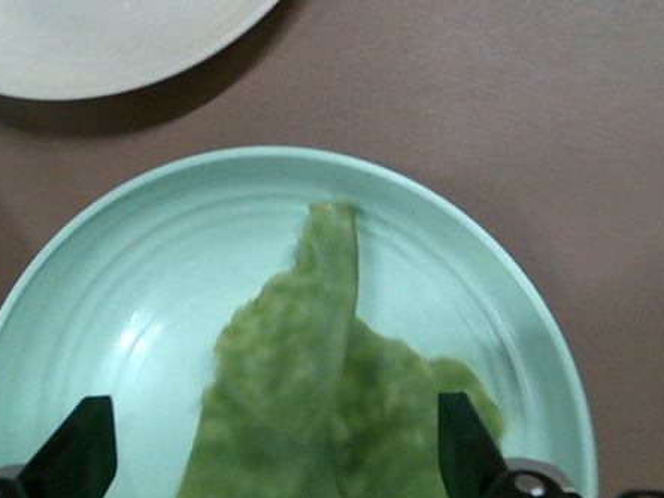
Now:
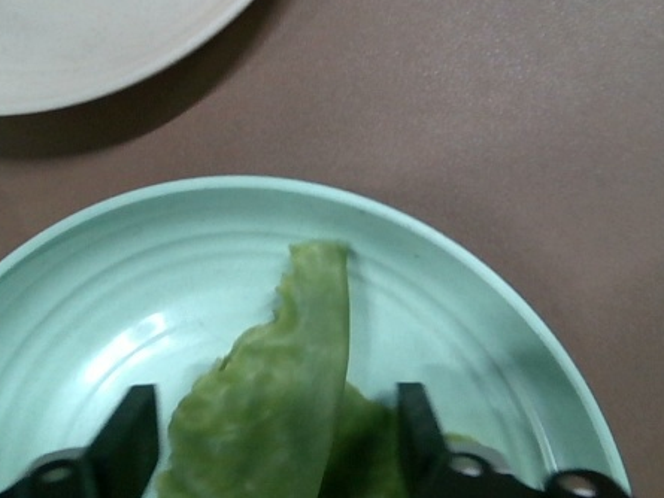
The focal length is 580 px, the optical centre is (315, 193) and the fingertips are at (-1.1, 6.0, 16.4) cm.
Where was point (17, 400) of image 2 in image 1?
[82, 338]
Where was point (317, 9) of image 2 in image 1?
[328, 8]
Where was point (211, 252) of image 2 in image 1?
[243, 211]
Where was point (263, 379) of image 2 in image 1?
[288, 311]
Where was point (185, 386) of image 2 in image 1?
[223, 322]
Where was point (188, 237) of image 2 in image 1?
[225, 198]
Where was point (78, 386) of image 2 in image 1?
[133, 325]
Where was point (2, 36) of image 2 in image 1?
[63, 33]
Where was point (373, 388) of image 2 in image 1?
[378, 322]
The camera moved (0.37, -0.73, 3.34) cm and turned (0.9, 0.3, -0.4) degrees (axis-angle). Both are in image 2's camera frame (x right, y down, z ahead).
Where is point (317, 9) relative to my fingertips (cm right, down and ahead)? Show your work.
Same point in image 1: (328, 8)
Lens distortion: small
Corrected for the turn = (328, 8) rotated by (-0.9, -0.3, 0.4) degrees = (326, 18)
Parallax in x = 326 - 317 = 9 px, too small to triangulate
Depth by eye ≈ 17.8 cm
Right of the camera = (x - centre x) × depth / focal length = (317 - 315) × 17.8 / 580 = 0.1 cm
Down from the camera = (y - centre y) × depth / focal length = (9 - 193) × 17.8 / 580 = -5.6 cm
Offset = (right, down, depth) - fingertips = (0.1, -5.6, 17.8) - (-1.1, 6.0, 16.4) = (1.2, -11.6, 1.4) cm
Between the fingers? no
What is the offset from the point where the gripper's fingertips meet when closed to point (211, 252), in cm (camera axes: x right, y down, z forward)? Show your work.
Same point in image 1: (243, 211)
Lens distortion: small
Corrected for the turn = (243, 211) rotated by (-0.9, -0.3, 0.4) degrees = (240, 220)
Parallax in y = 220 - 252 = -32 px
Pixels from centre = 220 - 193 = 27 px
Depth = (focal length × move down - pixels from centre × move ahead) / parallax = (580 × (-0.73) - 27 × 3.34) / (-32) = (-423.4 - 90.18) / (-32) = -513.58 / (-32) = 16.0 cm
Right of the camera = (x - centre x) × depth / focal length = (211 - 315) × 16.0 / 580 = -2.9 cm
Down from the camera = (y - centre y) × depth / focal length = (252 - 193) × 16.0 / 580 = 1.6 cm
Offset = (right, down, depth) - fingertips = (-2.9, 1.6, 16.0) - (-1.1, 6.0, 16.4) = (-1.8, -4.4, -0.4) cm
Between the fingers? no
